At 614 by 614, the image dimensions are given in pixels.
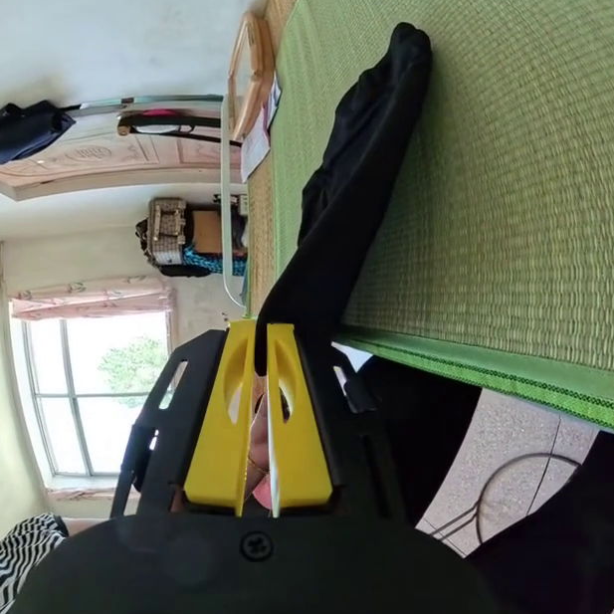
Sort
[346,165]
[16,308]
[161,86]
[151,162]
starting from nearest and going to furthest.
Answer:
[346,165] → [161,86] → [151,162] → [16,308]

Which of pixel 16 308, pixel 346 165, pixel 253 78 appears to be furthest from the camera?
pixel 16 308

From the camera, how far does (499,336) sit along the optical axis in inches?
7.97

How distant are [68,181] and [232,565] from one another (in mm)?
2760

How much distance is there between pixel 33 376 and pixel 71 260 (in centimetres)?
183.5

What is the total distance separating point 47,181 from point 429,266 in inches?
109.97

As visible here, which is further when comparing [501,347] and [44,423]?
[44,423]

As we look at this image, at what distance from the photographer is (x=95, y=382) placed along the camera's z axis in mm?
2878

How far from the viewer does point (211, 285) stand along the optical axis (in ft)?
10.21

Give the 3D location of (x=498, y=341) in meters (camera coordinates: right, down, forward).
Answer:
(0.159, 0.025, 0.203)

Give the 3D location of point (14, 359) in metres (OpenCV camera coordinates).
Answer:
(-3.826, 0.629, 2.290)

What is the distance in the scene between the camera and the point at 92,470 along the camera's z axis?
9.613 ft

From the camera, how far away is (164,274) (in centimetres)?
276.6

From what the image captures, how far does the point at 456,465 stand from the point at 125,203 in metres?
3.10

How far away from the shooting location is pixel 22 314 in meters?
2.34

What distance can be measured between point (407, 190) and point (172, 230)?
2465 mm

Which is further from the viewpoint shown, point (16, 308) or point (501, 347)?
point (16, 308)

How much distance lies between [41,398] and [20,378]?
0.45 meters

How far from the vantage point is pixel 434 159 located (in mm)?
259

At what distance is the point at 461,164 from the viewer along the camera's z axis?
0.23m

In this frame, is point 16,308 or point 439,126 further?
point 16,308

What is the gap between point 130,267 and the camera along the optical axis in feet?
9.20

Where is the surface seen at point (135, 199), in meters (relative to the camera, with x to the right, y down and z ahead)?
(-1.557, -1.047, 2.185)
